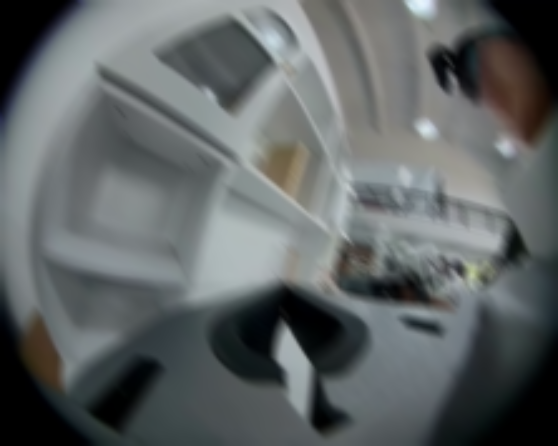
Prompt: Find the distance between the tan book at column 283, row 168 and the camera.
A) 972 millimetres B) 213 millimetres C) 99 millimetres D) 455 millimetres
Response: D) 455 millimetres

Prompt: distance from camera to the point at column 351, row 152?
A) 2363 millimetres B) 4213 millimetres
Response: B) 4213 millimetres

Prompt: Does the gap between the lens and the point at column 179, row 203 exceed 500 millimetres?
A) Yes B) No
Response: B) No

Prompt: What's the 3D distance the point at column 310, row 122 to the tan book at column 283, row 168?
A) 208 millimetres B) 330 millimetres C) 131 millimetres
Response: A) 208 millimetres

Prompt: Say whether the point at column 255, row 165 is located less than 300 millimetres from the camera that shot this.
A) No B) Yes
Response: A) No

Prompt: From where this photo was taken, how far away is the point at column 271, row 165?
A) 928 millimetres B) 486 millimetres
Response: B) 486 millimetres

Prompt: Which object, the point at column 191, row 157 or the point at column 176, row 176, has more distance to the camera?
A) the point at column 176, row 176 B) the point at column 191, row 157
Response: A) the point at column 176, row 176

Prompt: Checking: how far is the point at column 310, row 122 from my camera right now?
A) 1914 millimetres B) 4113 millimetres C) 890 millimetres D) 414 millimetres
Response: D) 414 millimetres

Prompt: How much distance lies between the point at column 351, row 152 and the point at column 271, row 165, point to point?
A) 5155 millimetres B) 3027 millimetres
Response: A) 5155 millimetres

